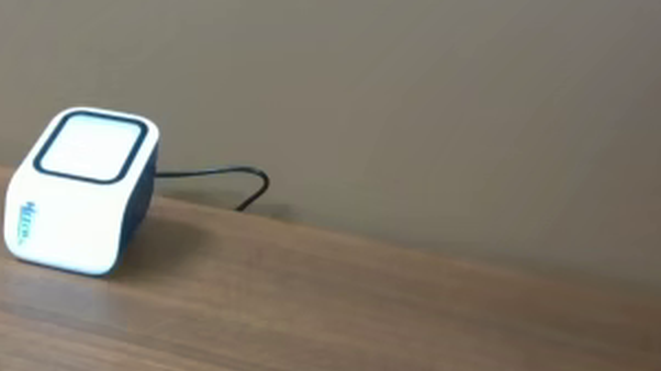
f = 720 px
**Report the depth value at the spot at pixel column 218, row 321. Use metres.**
0.471 m.

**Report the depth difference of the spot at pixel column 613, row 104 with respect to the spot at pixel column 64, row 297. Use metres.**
0.154 m.

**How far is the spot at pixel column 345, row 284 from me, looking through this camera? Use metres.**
0.556 m.

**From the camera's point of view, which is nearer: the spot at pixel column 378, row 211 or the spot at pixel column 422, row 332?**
The spot at pixel column 422, row 332.

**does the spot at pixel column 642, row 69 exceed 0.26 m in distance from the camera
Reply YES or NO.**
YES.

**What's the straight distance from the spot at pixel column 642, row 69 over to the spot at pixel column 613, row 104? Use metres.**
0.032 m.

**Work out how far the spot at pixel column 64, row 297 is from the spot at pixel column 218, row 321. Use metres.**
0.107 m.

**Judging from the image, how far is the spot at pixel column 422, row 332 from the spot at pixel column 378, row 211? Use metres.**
0.170 m.

